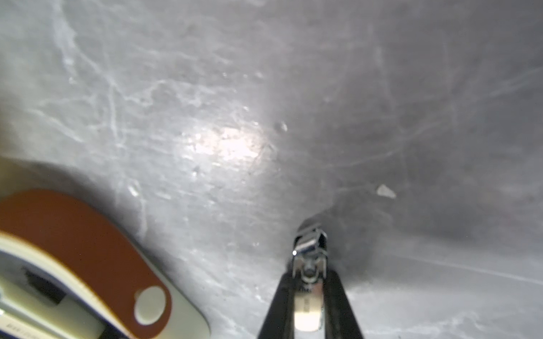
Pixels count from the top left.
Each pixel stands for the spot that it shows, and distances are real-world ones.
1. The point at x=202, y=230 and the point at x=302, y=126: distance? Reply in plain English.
About 5.2 cm, straight-line.
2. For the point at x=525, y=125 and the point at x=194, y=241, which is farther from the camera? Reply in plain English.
The point at x=194, y=241 sits farther back.
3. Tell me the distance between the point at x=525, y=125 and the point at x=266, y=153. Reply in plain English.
The distance is about 6.7 cm.
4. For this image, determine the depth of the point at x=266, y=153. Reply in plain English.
Estimated at 7.0 cm.
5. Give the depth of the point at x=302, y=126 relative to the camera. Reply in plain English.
It's 6.4 cm away.
